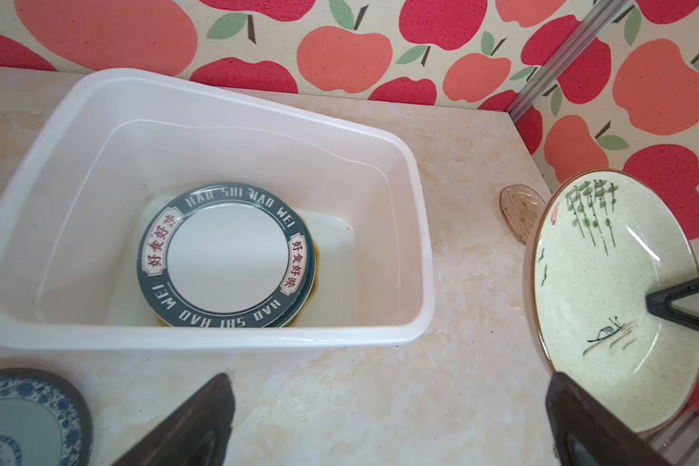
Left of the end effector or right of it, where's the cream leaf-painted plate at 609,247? I'd say right.
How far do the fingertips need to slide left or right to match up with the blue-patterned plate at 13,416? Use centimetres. It comes to 33.9 centimetres left.
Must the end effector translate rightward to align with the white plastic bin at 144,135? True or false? false
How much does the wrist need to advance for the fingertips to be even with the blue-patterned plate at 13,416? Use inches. The blue-patterned plate at 13,416 is 4.8 inches ahead.
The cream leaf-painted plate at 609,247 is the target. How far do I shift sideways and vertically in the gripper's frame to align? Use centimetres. Move 18.9 centimetres right and 6.5 centimetres down.
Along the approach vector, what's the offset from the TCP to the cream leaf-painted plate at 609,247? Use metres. About 0.165 metres along the axis.
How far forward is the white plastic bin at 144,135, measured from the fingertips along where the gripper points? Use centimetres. It's 27.7 centimetres.
